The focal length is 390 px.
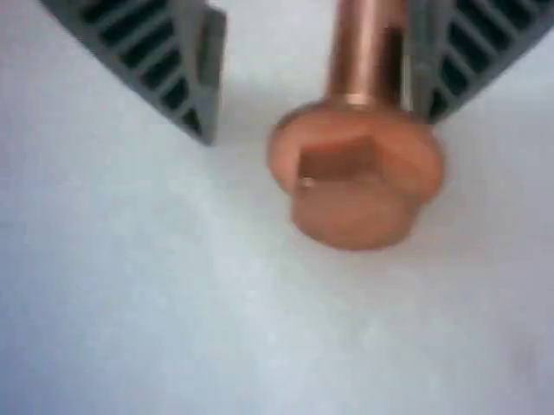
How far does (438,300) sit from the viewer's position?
0.540 feet

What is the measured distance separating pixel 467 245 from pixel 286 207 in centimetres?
7.2

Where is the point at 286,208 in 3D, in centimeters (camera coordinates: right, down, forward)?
(0.3, 0.1, 14.5)

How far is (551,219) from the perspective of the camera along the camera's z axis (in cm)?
14.6

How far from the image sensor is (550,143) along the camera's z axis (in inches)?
5.21

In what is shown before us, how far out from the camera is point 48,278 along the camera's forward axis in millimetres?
161

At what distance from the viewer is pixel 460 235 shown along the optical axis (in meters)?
0.150

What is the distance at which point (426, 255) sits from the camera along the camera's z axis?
0.154 meters

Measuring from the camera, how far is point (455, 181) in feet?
0.457

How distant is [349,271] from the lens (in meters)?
0.158

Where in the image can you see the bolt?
(355,187)

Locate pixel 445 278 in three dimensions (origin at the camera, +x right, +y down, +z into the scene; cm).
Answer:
(6.9, 2.9, 15.9)
